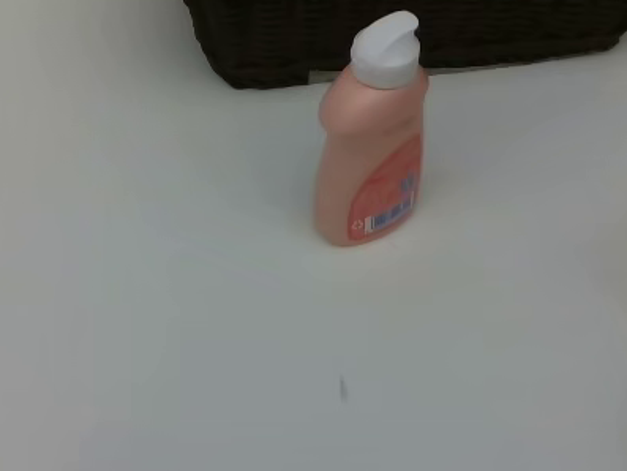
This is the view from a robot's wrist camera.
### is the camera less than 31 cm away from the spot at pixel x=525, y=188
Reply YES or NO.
NO.

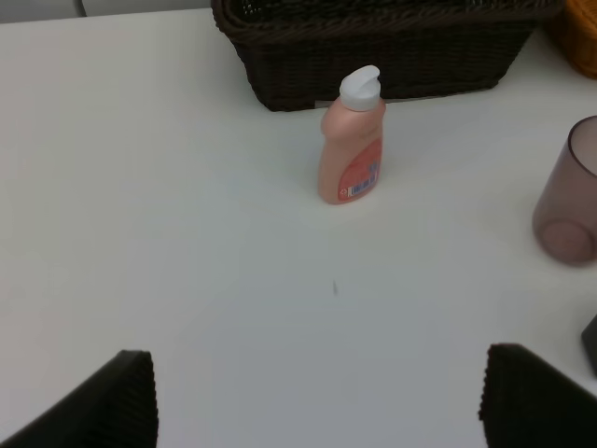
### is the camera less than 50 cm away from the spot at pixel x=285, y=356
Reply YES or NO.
YES.

